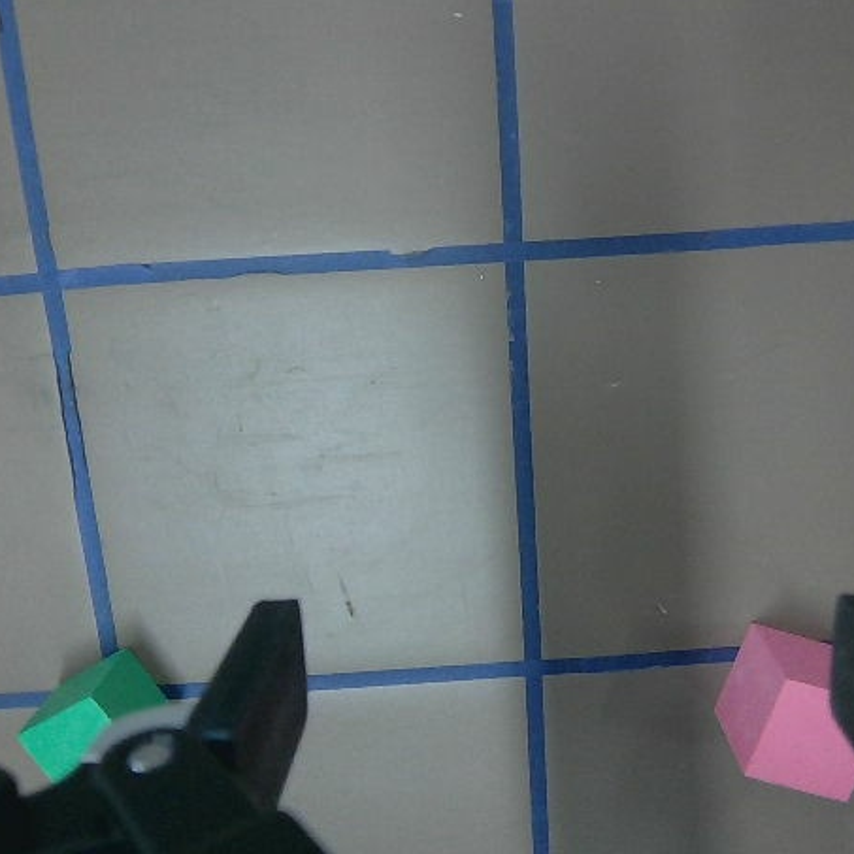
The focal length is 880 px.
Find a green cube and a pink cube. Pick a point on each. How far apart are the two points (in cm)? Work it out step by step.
Green cube: at (114, 689), depth ≈ 47.4 cm
Pink cube: at (787, 741), depth ≈ 45.8 cm
Offset across the image ≈ 35.7 cm
Depth offset = 47.4 - 45.8 = 1.6 cm
Distance = √(offset across the image² + depth offset²) = √(35.7² + 1.6²) = 35.7 cm
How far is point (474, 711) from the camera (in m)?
0.516
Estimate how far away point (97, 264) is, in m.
0.452
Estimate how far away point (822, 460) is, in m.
0.487
